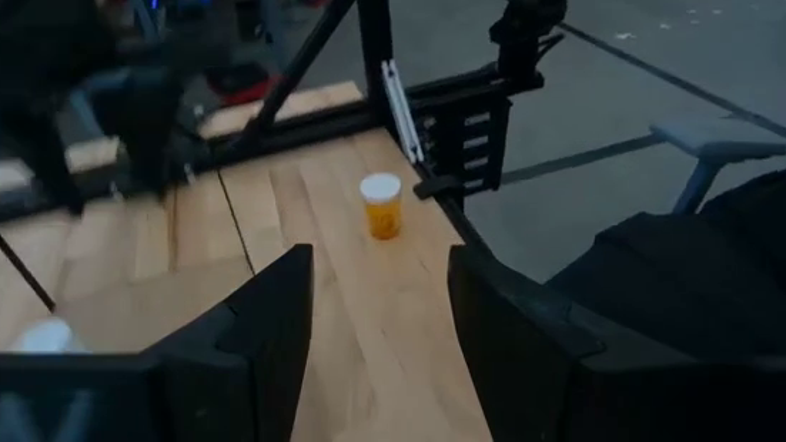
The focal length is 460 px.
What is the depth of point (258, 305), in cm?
7.3
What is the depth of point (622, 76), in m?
2.478
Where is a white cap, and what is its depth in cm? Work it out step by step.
Location: (380, 186)
Edge pixels: (360, 188), (400, 188)
Size in pixels = 400 - 360 = 40 px
Actual size ≈ 4.4 cm
Depth = focal length · actual size / size in pixels = 460 · 4.4 / 40 = 50.6 cm
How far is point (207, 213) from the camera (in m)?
0.634
